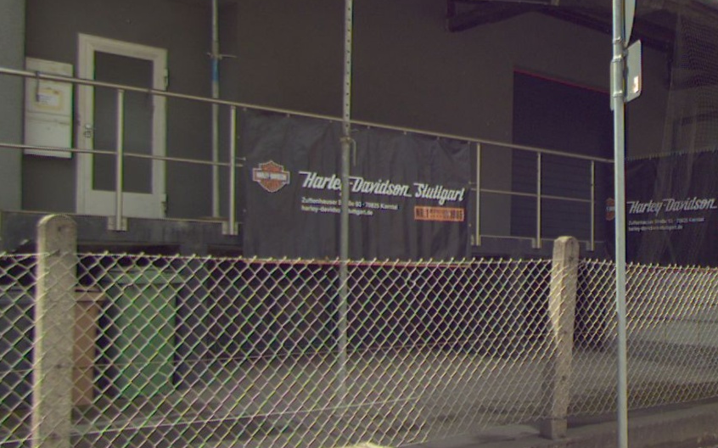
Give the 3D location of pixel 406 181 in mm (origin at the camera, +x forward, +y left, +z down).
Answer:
(9045, -523, -439)

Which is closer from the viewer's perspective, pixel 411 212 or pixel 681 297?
pixel 411 212

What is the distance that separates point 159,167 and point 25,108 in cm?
146

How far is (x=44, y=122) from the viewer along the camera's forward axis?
9.16 m

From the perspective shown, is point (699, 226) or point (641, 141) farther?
point (641, 141)

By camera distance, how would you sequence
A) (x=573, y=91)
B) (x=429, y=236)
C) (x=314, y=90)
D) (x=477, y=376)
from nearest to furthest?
(x=477, y=376), (x=429, y=236), (x=314, y=90), (x=573, y=91)

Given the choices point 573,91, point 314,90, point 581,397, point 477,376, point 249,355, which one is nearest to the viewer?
point 581,397

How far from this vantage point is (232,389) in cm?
765

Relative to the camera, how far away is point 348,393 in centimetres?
745

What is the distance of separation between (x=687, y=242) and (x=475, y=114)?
3540mm

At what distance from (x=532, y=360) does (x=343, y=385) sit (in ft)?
9.41

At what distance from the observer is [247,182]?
808 centimetres

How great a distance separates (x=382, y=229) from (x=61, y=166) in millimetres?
3397

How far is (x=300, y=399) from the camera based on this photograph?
23.7ft

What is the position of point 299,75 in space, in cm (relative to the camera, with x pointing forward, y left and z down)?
(1036, 67, -169)

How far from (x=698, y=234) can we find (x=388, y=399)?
15.3 feet

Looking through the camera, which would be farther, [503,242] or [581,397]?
[503,242]

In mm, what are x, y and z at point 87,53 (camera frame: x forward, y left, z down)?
(9580, 2812, -1726)

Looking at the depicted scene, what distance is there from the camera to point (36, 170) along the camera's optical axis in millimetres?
9232

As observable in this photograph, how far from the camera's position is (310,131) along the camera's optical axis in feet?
27.8

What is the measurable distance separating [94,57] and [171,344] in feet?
11.7

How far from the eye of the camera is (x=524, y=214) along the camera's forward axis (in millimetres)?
12684

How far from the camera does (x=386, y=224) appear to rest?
8.91 m
